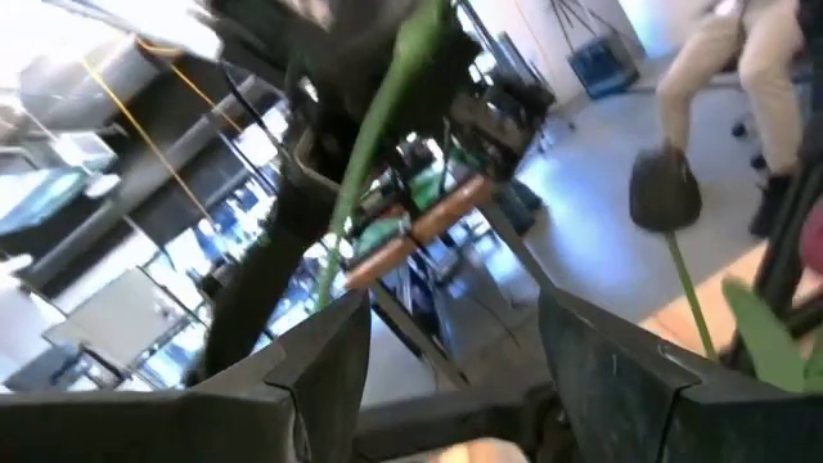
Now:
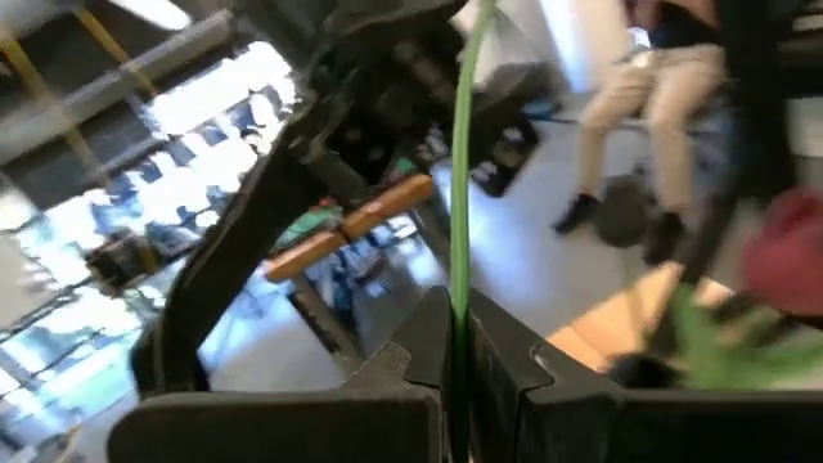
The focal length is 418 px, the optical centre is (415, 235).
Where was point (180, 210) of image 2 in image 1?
hidden
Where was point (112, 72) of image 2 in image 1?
[206, 115]
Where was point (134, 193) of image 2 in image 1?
[235, 220]
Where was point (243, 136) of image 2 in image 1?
hidden
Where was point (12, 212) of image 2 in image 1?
[140, 250]
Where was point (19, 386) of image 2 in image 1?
hidden
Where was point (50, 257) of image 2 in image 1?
[174, 285]
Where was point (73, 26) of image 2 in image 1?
[171, 82]
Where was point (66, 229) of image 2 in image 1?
[183, 259]
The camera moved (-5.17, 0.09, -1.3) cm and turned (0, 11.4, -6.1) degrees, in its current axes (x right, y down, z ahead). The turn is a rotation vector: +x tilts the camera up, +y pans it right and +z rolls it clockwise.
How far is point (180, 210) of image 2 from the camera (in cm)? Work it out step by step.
Match in image 1: hidden, so can't triangulate
Depth by eye ≈ 377.3 cm
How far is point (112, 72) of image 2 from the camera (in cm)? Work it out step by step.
Match in image 1: (206, 115)
Lens distortion: small
Corrected for the turn = (206, 115) rotated by (0, -11.4, 6.1) degrees = (106, 70)
Shift in x = 106 - 112 = -6 px, too small to triangulate
Depth by eye ≈ 338.5 cm
